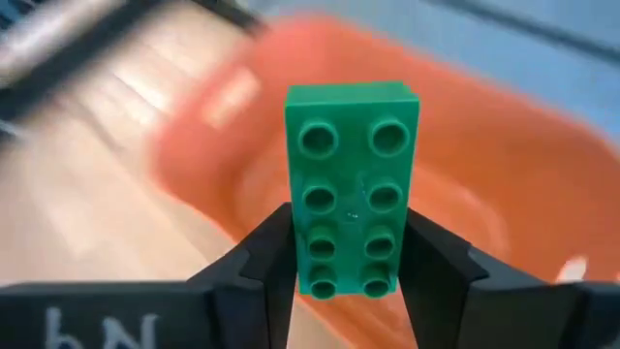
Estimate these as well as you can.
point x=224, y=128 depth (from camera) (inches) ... 10.8
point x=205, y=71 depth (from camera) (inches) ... 16.6
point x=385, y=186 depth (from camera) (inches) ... 3.0
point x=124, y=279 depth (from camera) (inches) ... 12.0
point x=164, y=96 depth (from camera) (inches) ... 16.2
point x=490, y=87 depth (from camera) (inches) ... 8.5
